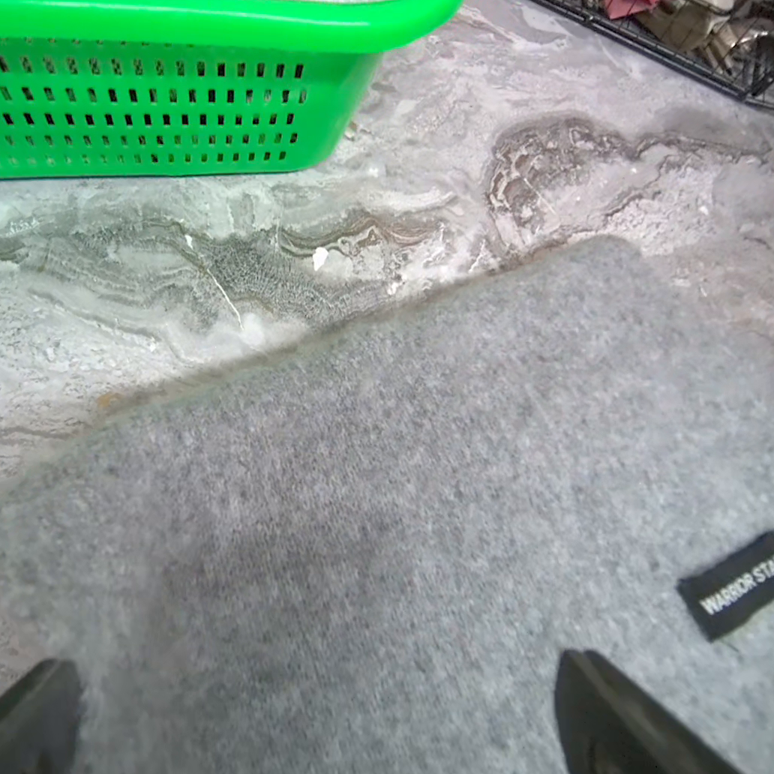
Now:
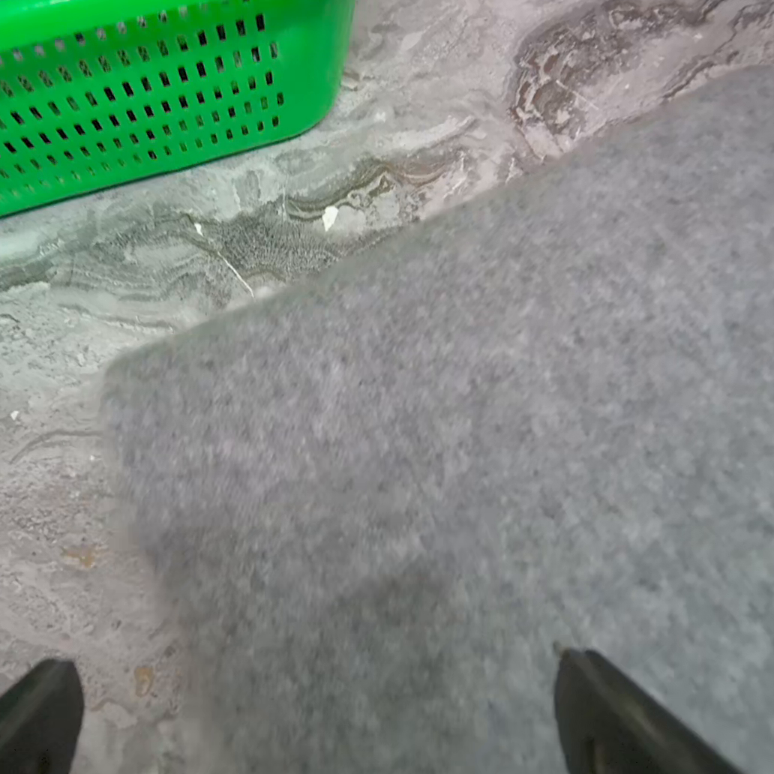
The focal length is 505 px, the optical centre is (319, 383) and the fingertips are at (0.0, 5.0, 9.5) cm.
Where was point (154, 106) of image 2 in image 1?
[173, 116]
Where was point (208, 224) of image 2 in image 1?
[199, 238]
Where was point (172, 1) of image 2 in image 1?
[229, 37]
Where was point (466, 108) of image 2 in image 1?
[449, 183]
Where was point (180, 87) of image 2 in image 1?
[204, 106]
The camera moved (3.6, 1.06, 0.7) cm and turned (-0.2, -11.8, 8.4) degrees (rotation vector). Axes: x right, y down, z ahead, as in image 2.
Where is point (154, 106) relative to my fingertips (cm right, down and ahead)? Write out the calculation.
Same point in image 1: (173, 116)
Lens distortion: small
Corrected for the turn = (173, 116) rotated by (0.2, 11.8, -8.4) degrees = (245, 141)
Disparity in x = 245 − 154 = 91 px
Pixels from centre = 245 − 319 = -74 px
Depth = (focal length × move right − pixels from centre × move ahead) ÷ disparity = (505 × 3.6 − (-74) × 0.7) ÷ 91 = (1818 − (-51.8)) ÷ 91 = 1869.8 ÷ 91 = 20.5 cm
Right of the camera ≈ -6.7 cm
Down from the camera ≈ -10.6 cm
From the fingertips = (right, down, depth) − fingertips = (-6.7, -10.6, 20.5) − (0.0, 5.0, 9.5) = (-6.7, -15.6, 11.0) cm
Would closing now pinch that exact spot? no
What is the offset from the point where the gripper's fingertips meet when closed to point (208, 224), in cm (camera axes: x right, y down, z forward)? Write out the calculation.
Same point in image 1: (199, 238)
Lens distortion: small
Corrected for the turn = (199, 238) rotated by (0.2, 11.8, -8.4) degrees = (286, 252)
Disparity in x = 286 − 208 = 78 px
Pixels from centre = 286 − 319 = -33 px
Depth = (focal length × move right − pixels from centre × move ahead) ÷ disparity = (505 × 3.6 − (-33) × 0.7) ÷ 78 = (1818 − (-23.1)) ÷ 78 = 1841.1 ÷ 78 = 23.6 cm
Right of the camera ≈ -5.2 cm
Down from the camera ≈ -7.0 cm
From the fingertips = (right, down, depth) − fingertips = (-5.2, -7.0, 23.6) − (0.0, 5.0, 9.5) = (-5.2, -12.0, 14.1) cm
Would closing now pinch that exact spot? no
